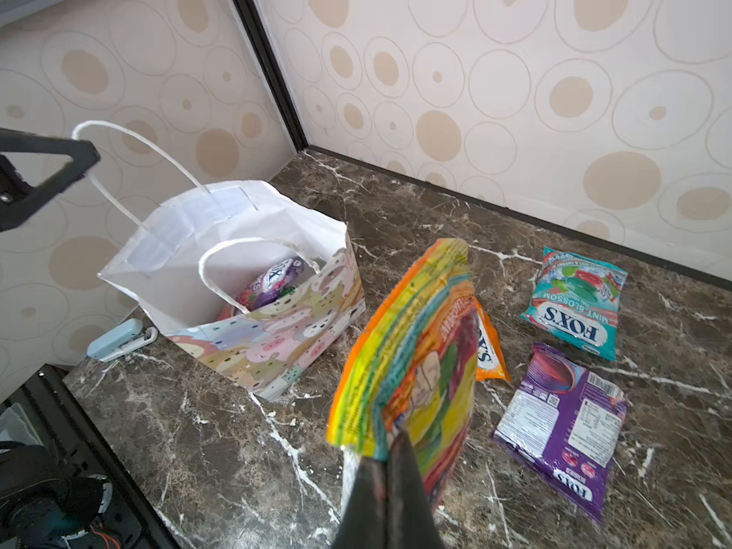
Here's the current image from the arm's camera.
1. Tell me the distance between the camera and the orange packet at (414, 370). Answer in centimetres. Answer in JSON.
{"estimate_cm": 9.7}
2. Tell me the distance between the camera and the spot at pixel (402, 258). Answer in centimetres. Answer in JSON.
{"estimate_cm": 60.2}
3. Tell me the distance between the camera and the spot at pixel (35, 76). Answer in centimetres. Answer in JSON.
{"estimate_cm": 50.3}
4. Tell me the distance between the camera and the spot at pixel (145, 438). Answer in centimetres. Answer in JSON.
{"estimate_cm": 52.3}
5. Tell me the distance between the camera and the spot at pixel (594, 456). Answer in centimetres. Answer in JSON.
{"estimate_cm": 35.0}
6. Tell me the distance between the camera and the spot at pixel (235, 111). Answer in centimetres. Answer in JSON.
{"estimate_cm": 75.8}
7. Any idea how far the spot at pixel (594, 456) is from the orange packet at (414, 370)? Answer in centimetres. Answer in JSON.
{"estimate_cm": 40.3}
